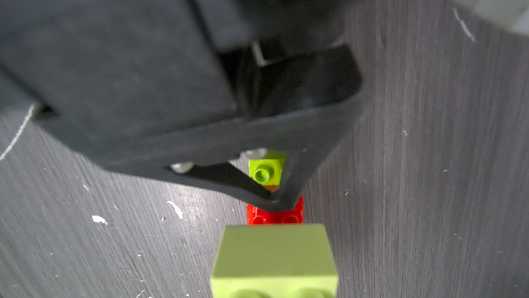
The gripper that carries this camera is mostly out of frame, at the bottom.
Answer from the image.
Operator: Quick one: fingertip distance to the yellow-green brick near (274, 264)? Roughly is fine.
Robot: 5 cm.
